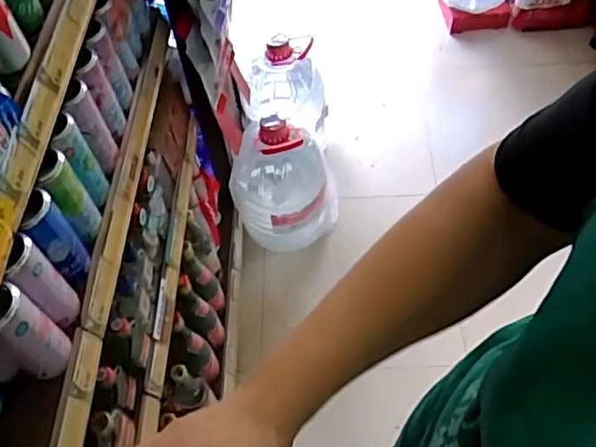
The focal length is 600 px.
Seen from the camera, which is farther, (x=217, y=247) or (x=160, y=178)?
(x=217, y=247)

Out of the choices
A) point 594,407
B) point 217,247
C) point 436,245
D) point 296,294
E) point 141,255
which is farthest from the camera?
point 296,294

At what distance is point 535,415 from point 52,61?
1.818 ft

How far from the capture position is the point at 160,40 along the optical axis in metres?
1.032

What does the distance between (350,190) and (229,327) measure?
573 millimetres

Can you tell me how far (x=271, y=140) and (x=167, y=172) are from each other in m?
0.312

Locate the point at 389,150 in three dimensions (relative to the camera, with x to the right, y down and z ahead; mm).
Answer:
(285, -230, 1866)

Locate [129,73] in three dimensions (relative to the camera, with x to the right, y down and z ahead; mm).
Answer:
(-257, -229, 888)

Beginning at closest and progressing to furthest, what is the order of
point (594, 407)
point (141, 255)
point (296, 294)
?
point (594, 407) → point (141, 255) → point (296, 294)

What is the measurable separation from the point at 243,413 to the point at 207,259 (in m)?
0.975

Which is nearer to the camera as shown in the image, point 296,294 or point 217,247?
point 217,247

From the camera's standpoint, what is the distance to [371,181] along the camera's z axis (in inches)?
70.24

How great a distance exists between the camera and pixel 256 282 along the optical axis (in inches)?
61.45

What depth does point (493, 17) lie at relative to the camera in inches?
76.29

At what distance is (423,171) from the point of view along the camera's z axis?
1.910 metres

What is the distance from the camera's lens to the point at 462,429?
1.463 ft

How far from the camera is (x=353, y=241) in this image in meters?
1.733

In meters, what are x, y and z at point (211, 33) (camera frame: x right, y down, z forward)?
(-0.151, -0.332, 1.018)

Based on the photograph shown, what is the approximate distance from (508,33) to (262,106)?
2.892 ft

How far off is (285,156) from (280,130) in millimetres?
62

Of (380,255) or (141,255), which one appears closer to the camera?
(380,255)

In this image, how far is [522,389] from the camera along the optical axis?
1.043 feet
